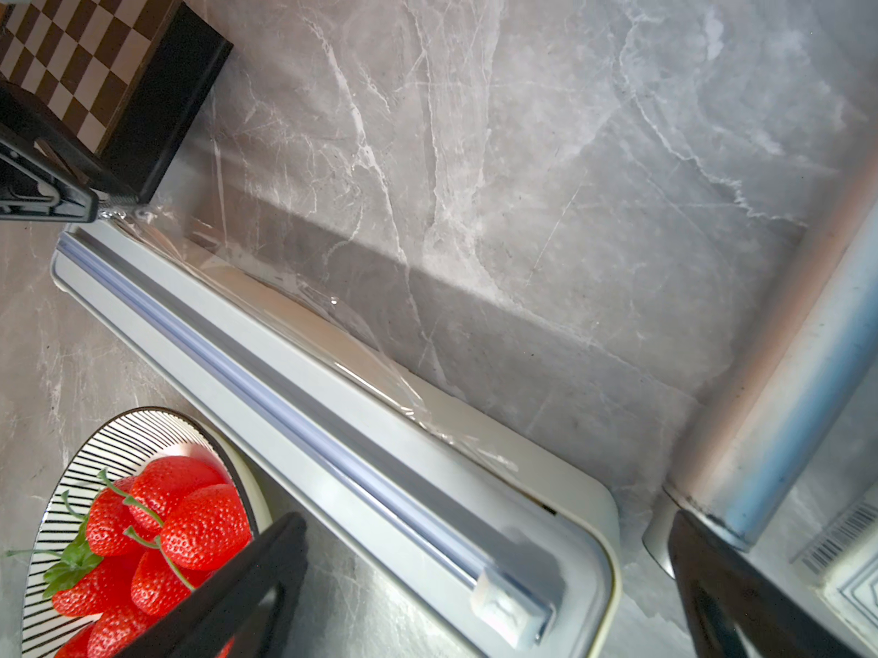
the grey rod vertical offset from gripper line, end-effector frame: 5.3 cm up
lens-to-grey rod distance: 11.6 cm
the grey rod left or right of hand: Right
